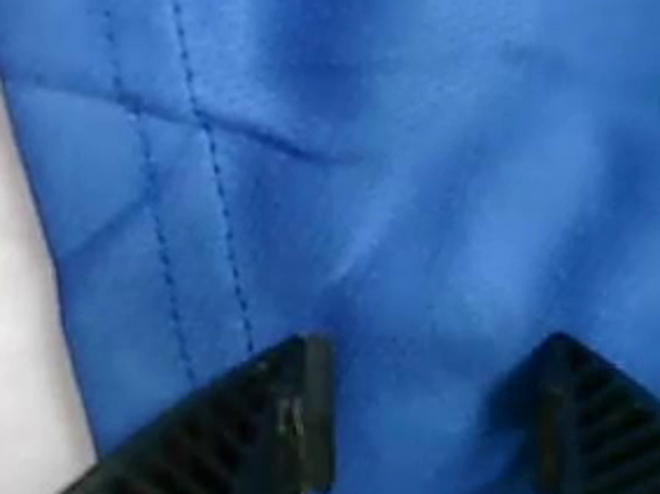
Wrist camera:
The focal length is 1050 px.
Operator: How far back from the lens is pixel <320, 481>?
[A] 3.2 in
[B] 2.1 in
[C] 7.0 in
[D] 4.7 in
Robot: D
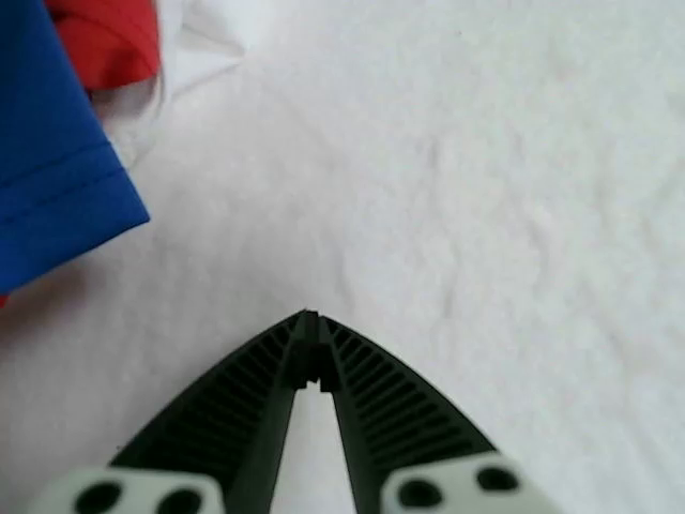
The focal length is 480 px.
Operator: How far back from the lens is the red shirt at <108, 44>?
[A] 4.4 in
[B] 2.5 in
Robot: A
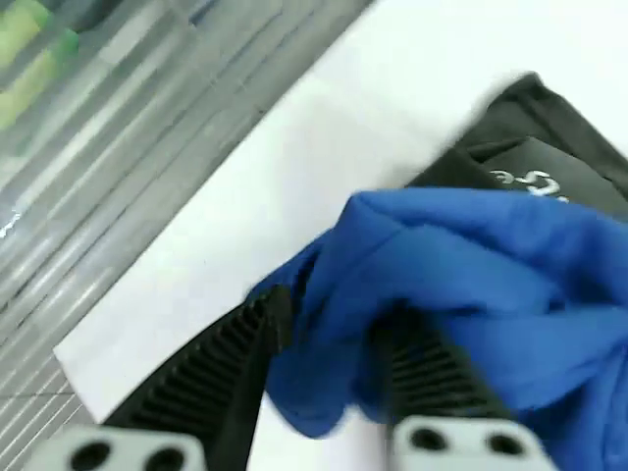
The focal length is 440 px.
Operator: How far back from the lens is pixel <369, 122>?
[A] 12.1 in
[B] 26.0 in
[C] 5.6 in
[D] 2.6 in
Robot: A
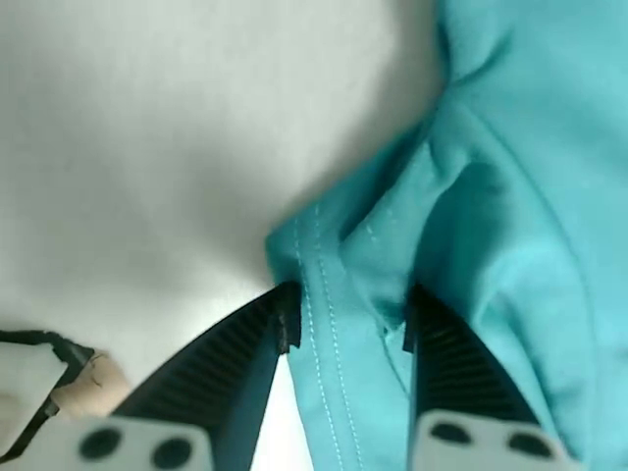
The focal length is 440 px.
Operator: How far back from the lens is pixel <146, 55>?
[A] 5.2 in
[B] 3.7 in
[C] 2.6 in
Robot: B
